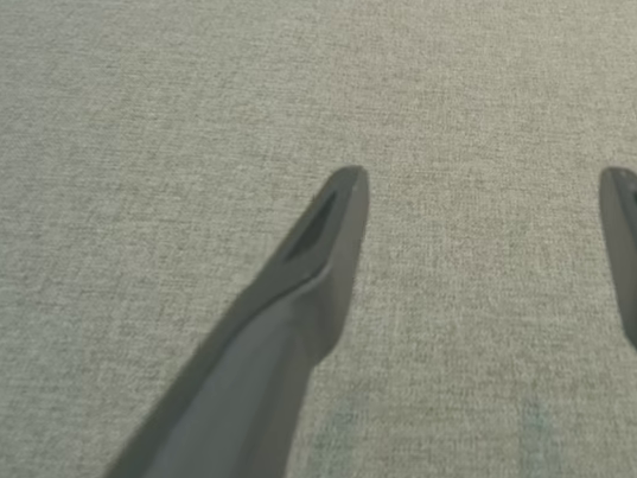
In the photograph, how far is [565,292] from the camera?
16.1 cm

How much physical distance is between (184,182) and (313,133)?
0.147 ft

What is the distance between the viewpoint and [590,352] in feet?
0.493

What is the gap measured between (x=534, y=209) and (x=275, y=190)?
0.084 metres

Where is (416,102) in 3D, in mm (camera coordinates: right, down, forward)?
(37, -52, 214)

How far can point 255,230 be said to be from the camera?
0.185 m

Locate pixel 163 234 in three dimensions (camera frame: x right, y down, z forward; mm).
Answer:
(-44, -2, 188)

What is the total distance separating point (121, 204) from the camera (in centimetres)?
19.6

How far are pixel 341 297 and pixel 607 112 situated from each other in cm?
16.6

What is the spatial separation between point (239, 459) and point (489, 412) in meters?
0.095

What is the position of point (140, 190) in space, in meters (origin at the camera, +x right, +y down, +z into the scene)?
(-0.054, -0.016, 0.199)

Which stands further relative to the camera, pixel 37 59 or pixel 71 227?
pixel 37 59

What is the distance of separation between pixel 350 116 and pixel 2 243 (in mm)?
111

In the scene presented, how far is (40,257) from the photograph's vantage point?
187 mm

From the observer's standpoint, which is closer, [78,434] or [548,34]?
[78,434]

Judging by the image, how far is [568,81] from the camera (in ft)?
0.708

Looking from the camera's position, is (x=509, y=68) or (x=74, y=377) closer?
(x=74, y=377)

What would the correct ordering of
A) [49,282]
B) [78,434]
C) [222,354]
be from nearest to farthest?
[222,354]
[78,434]
[49,282]

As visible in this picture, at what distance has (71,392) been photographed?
0.536 ft

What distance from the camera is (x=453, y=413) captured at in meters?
0.148

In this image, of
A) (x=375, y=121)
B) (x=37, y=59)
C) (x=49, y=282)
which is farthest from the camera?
(x=37, y=59)

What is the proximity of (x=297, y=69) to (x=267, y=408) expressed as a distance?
0.178 metres

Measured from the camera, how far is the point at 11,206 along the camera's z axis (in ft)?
0.656
